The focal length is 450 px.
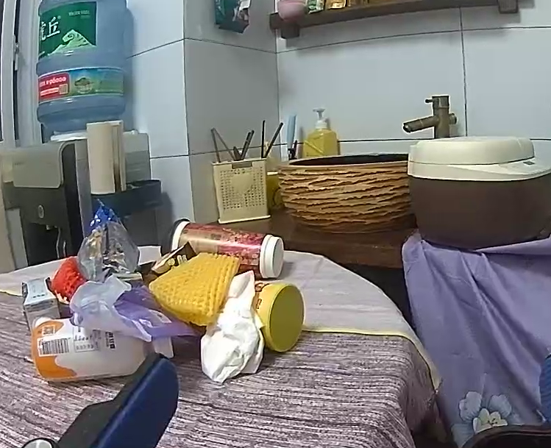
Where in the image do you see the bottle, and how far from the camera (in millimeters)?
(87, 351), 388 millimeters

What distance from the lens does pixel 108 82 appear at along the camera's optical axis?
1.11 meters

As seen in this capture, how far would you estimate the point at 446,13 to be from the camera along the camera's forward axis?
3.491ft

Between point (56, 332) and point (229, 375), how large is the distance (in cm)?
17.4

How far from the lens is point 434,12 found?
3.552ft

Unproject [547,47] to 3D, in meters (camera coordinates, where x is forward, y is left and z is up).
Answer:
(0.930, -0.668, 0.457)

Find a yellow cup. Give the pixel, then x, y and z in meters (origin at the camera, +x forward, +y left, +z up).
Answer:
[283, 315], at (0.447, -0.007, -0.092)

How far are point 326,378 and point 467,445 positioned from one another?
0.23 metres

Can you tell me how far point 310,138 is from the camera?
1.29 meters

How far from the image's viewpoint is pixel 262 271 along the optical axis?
0.67 meters

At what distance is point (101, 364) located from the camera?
1.289 ft

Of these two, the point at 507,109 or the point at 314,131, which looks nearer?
the point at 507,109

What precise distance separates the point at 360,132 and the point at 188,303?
0.97m

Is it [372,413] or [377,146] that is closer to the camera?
[372,413]

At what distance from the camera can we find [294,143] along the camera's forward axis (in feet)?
4.50

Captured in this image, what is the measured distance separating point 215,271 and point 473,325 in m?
0.45

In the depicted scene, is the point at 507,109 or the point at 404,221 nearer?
the point at 404,221

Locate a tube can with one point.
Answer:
(226, 246)

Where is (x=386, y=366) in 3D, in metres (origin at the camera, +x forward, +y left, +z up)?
(0.399, -0.101, -0.134)

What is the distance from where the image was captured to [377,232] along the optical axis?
886mm
